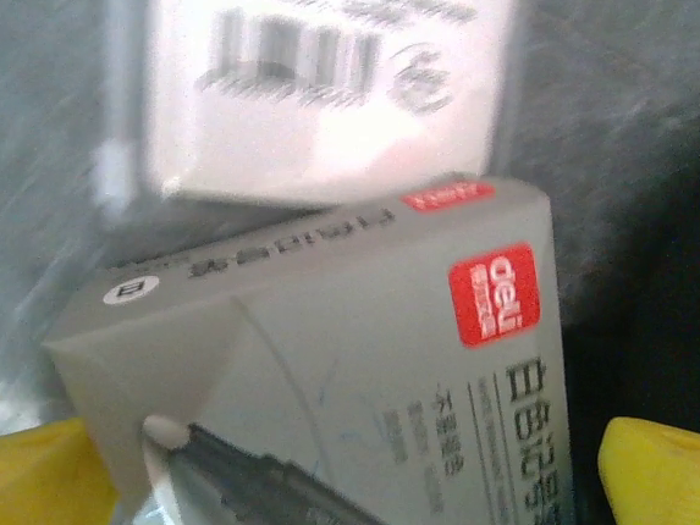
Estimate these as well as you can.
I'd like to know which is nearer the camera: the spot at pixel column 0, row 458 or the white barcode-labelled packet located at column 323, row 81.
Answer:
the spot at pixel column 0, row 458
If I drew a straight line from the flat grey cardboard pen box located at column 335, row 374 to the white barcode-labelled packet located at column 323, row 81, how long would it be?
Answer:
2.3 inches
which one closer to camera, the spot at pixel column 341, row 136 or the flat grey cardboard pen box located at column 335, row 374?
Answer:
the flat grey cardboard pen box located at column 335, row 374
